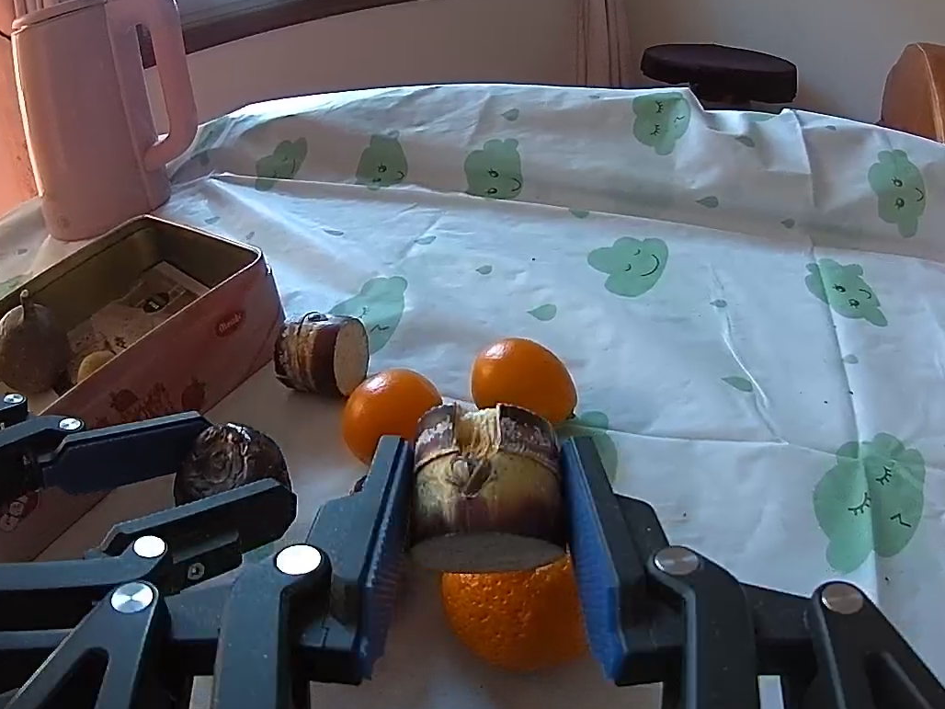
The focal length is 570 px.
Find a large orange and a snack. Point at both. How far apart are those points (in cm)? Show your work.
Large orange: at (518, 371), depth ≈ 20.0 cm
Snack: at (486, 475), depth ≈ 10.1 cm
Difference across the image ≈ 1.4 cm
Depth difference = 20.0 − 10.1 = 9.9 cm
Straight-line distance = √(difference across the image² + depth difference²) = √(1.4² + 9.9²) = 10.0 cm
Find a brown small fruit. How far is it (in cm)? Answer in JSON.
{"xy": [32, 351], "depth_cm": 22.2}
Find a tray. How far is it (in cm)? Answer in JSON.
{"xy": [216, 342], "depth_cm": 22.6}
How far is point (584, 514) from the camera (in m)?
0.091
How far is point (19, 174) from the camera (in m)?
0.800
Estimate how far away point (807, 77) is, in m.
1.923
